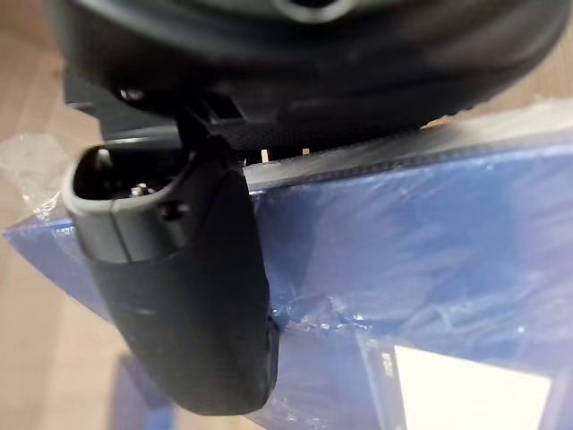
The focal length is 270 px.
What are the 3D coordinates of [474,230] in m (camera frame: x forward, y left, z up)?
(0.062, -0.041, -0.003)

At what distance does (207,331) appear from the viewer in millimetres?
61

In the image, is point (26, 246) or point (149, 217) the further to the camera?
point (26, 246)

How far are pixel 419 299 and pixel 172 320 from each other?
0.063 meters

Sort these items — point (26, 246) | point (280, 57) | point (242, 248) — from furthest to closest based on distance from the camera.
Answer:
point (26, 246), point (242, 248), point (280, 57)

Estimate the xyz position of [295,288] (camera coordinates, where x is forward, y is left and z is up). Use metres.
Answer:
(0.085, -0.001, -0.022)

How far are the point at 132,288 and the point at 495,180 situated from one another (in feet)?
0.247

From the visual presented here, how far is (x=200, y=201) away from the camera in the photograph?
0.177 feet

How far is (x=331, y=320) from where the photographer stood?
87 millimetres

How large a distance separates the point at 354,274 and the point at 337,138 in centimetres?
3.8

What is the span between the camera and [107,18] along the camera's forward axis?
0.040 meters

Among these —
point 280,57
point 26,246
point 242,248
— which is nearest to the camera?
point 280,57

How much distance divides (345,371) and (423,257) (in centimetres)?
5.9

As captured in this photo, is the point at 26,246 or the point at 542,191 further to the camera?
the point at 26,246

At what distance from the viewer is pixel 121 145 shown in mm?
55

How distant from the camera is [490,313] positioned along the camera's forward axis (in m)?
0.072

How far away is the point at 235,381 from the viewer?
70 millimetres

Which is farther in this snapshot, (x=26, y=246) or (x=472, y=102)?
(x=26, y=246)

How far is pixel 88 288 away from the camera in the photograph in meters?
0.157

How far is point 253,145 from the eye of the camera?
79 millimetres

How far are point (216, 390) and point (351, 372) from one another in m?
0.054

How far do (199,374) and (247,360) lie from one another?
0.012 m

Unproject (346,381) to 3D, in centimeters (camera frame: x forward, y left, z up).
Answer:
(10.6, -2.1, -6.3)
